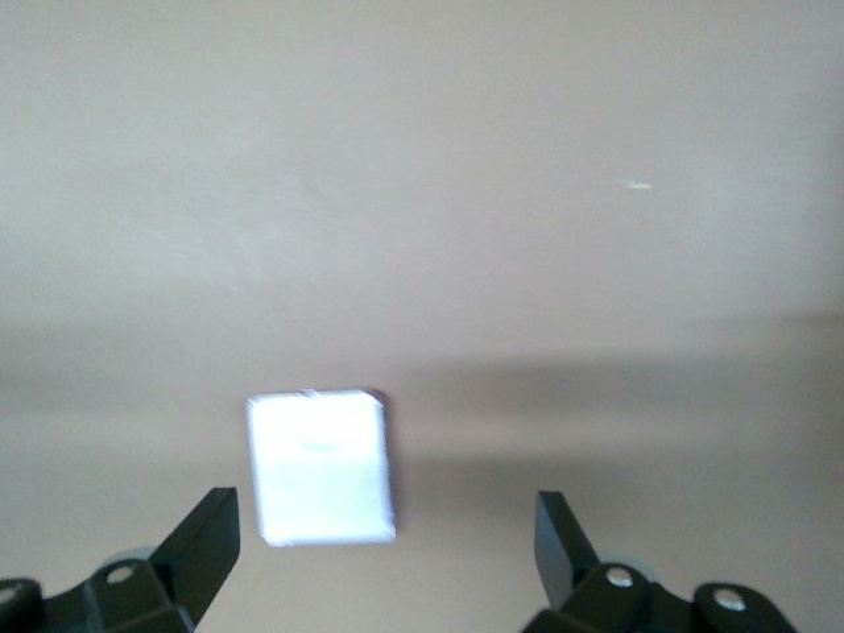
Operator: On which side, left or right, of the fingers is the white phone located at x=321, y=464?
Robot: left
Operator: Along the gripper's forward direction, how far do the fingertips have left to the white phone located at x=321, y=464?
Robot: roughly 0.131 m
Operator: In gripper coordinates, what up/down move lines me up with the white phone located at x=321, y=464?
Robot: down by 0.041 m
